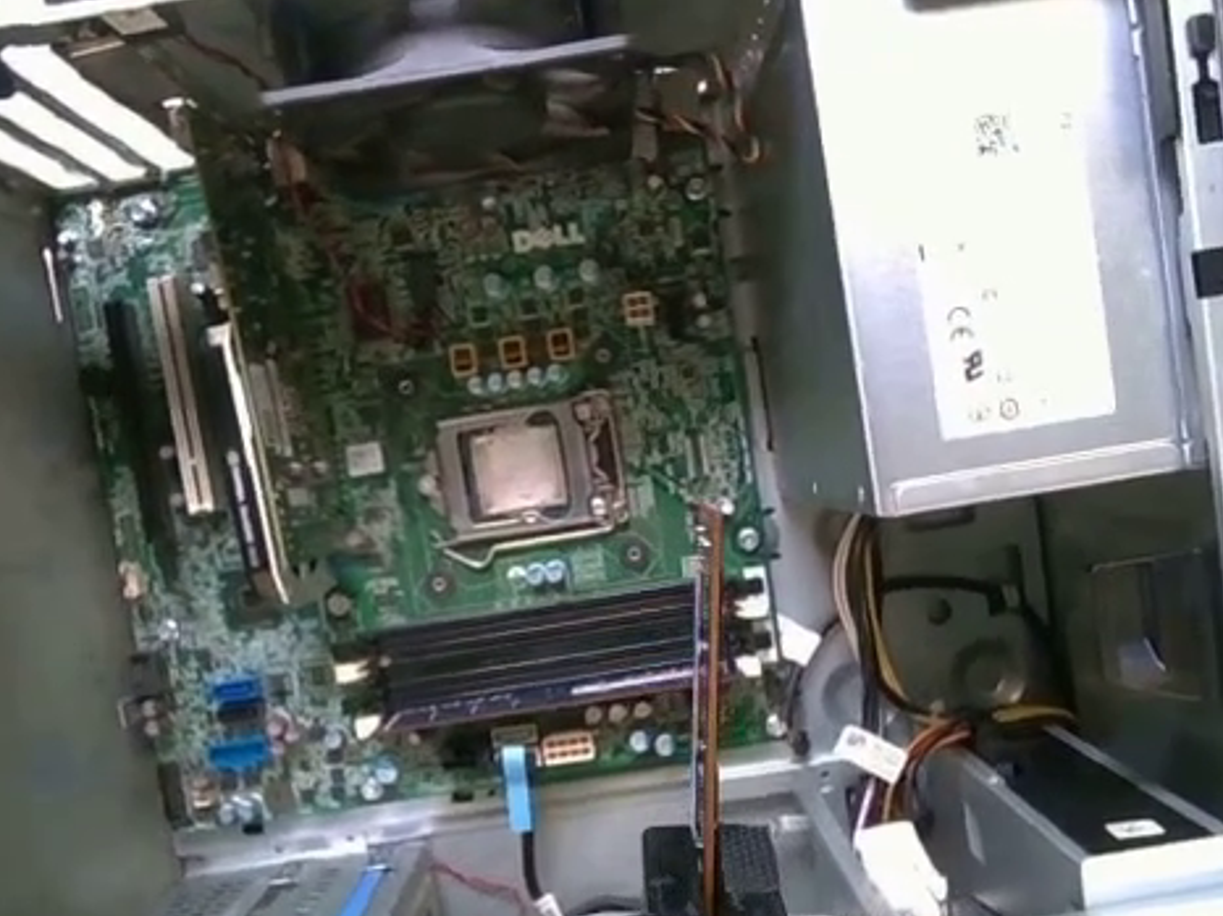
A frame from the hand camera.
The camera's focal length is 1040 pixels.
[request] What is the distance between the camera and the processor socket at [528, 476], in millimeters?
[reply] About 387 mm.
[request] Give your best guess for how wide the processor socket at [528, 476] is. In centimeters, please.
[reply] Close to 6.7 cm.
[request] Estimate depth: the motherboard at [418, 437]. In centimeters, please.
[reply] The motherboard at [418, 437] sits about 39.1 cm away.
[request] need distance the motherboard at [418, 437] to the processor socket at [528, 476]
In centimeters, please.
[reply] Straight line: 4.5 cm.
